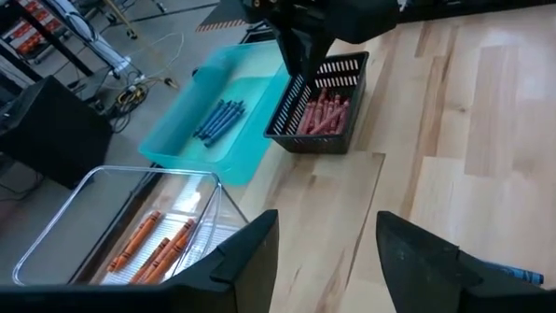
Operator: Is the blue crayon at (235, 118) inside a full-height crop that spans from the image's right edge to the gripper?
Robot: no
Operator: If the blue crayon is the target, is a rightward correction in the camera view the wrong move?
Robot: yes
